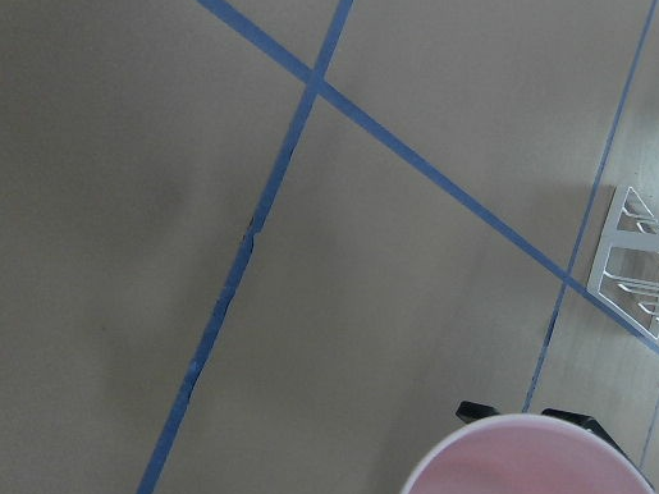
* **depth to the point at (307, 407):** 40 centimetres.
* **shallower of the point at (23, 433) and the point at (399, 302):** The point at (23, 433).
* **the point at (617, 174) camera distance:** 67 centimetres.
* **point-to-point distance the point at (307, 407)–the point at (399, 302):** 11 centimetres.
* **deeper of the point at (650, 120) and the point at (531, 369):** The point at (650, 120).
